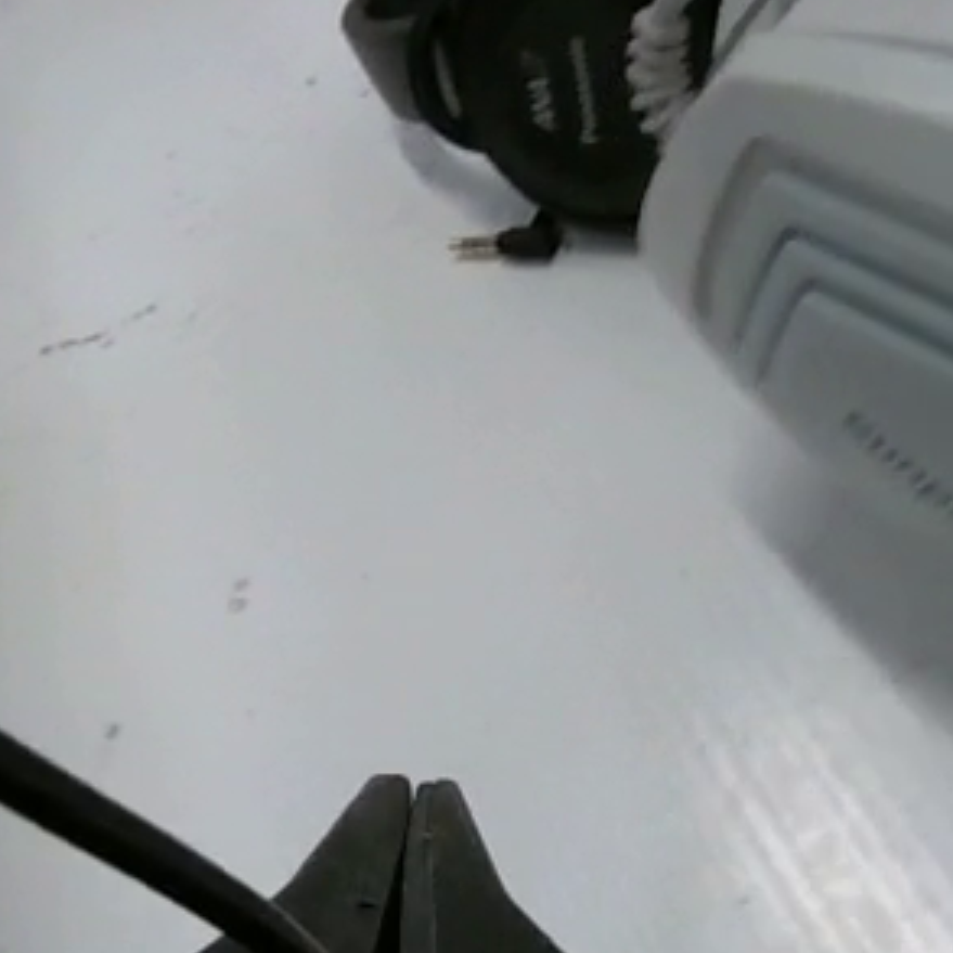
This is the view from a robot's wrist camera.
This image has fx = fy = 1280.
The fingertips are 70 millimeters off the tabletop.
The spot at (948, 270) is 79 millimeters above the tabletop.
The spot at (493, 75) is 41 millimeters above the tabletop.
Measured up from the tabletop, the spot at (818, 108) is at 92 millimeters.
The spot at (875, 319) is 70 millimeters above the tabletop.
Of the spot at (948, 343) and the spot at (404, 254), the spot at (404, 254) is lower.
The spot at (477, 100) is 36 millimeters above the tabletop.
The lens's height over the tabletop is 191 millimeters.
